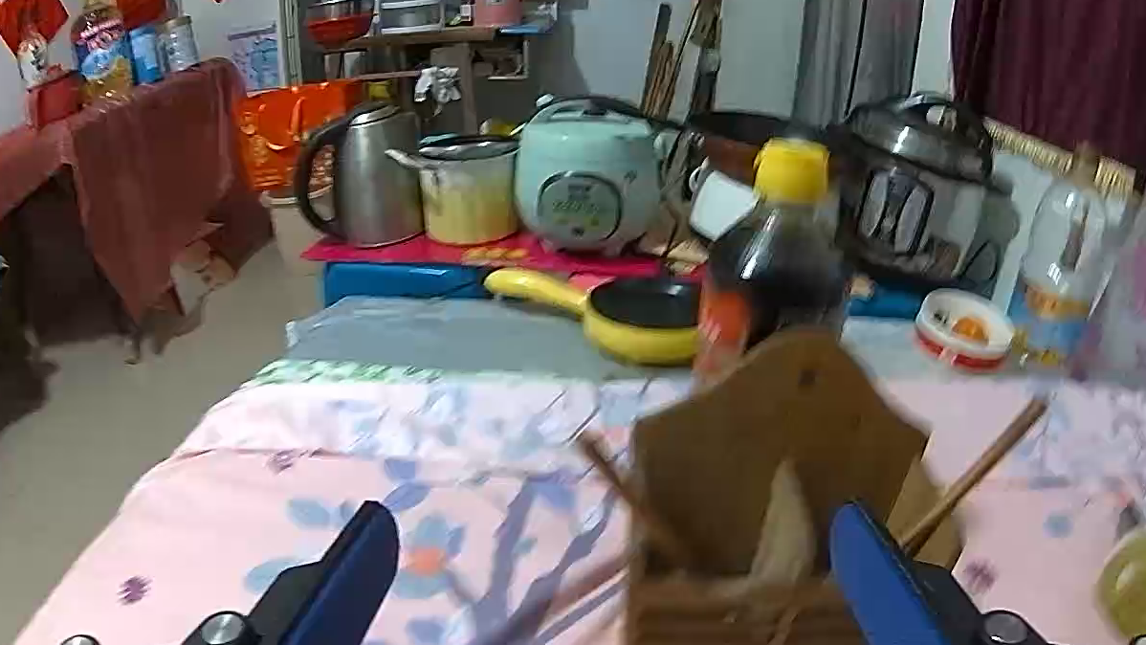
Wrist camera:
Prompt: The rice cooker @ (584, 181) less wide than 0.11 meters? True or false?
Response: False

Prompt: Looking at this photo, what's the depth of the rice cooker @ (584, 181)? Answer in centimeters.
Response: Approx. 77.8 centimeters

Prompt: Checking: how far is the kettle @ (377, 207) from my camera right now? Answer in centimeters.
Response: Approx. 85.9 centimeters

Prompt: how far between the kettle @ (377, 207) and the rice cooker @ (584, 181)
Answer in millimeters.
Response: Approx. 346 millimeters

